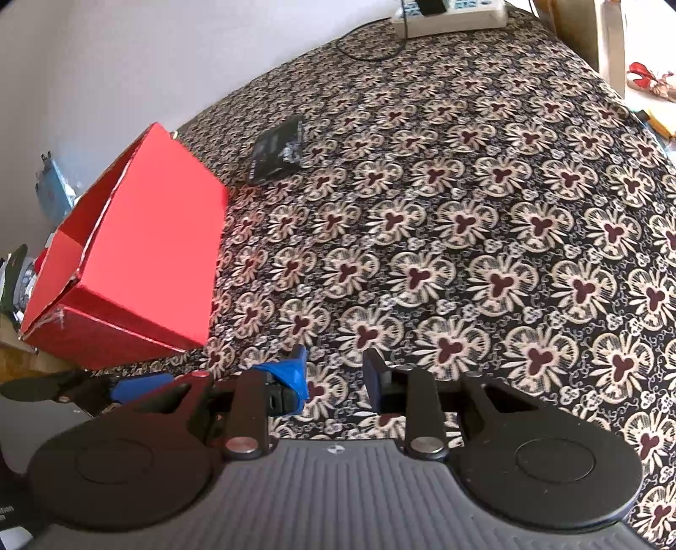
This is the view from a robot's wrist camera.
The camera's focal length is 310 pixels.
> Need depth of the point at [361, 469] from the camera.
It's about 50 mm away.
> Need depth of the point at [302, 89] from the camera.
It's about 400 mm away.
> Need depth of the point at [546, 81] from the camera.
It's about 209 mm away.
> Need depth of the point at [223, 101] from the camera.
It's about 553 mm away.
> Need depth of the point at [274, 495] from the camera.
It's about 43 mm away.
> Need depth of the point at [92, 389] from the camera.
It's about 130 mm away.
